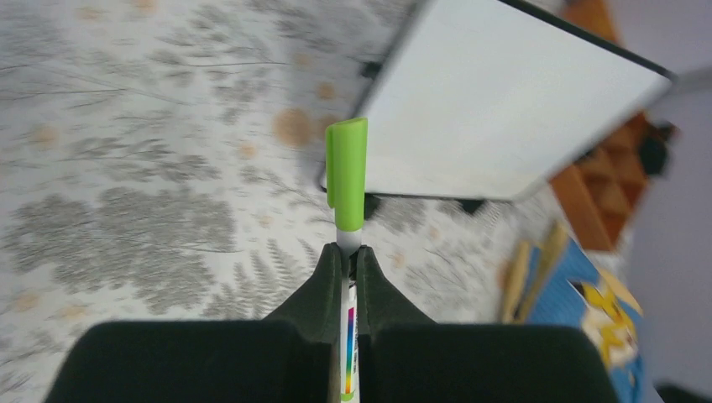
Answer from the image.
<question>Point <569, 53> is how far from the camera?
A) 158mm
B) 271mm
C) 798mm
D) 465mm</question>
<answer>B</answer>
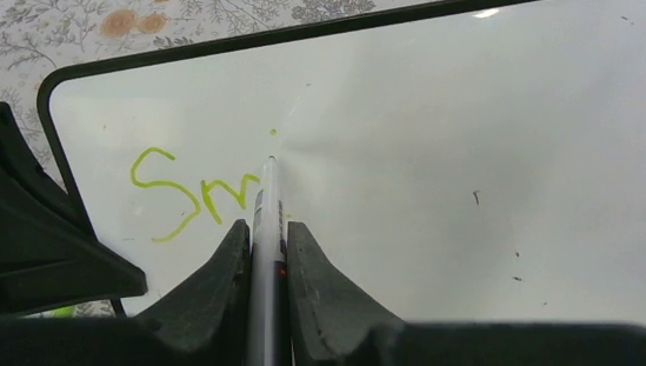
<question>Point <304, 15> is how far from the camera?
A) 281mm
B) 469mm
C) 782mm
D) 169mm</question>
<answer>B</answer>
